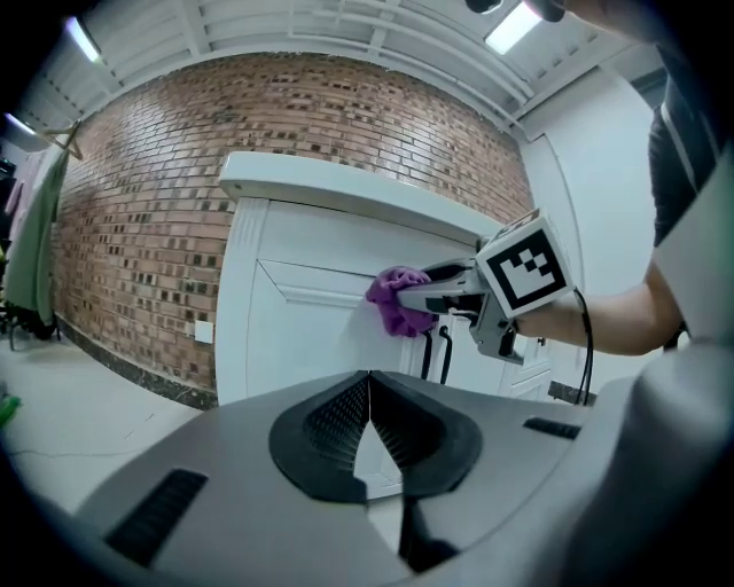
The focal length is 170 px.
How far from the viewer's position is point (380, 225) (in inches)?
10.23

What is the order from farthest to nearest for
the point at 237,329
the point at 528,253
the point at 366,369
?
the point at 366,369 → the point at 237,329 → the point at 528,253

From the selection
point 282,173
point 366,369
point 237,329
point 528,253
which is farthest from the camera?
point 366,369

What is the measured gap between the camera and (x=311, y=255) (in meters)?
0.23

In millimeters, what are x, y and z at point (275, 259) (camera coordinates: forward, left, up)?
(221, 127, 41)

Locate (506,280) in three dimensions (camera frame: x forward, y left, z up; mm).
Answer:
(119, -112, 7)

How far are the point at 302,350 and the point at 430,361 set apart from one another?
21.2cm

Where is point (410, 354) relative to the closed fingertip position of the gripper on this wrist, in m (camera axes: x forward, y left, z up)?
(0.163, -0.061, -0.056)

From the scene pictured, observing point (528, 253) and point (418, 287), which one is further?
point (418, 287)

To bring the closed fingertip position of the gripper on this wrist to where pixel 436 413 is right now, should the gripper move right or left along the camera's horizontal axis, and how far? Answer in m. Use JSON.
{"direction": "right", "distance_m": 0.020}

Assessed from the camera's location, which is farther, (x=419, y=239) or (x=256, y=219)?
(x=419, y=239)

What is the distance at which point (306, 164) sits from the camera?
7.42 inches

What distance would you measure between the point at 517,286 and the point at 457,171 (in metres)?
1.15

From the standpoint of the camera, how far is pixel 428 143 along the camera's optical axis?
83.9cm

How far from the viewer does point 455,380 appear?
29.7cm

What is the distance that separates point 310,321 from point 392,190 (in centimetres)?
21.6

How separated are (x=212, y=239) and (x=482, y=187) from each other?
154.4 cm

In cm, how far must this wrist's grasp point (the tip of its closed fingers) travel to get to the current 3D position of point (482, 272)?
12.8

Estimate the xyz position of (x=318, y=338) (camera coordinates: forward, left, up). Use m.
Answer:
(0.238, 0.072, -0.071)

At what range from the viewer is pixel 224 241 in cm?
57.9

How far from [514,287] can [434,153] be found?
1.13m

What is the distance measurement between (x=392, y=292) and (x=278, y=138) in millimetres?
963

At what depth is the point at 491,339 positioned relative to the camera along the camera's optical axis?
0.17 m

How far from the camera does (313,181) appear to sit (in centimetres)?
19.0

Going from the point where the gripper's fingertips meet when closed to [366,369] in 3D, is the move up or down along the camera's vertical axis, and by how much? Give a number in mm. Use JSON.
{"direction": "down", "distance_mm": 72}

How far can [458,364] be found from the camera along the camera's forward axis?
0.30 metres

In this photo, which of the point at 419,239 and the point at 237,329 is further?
the point at 419,239
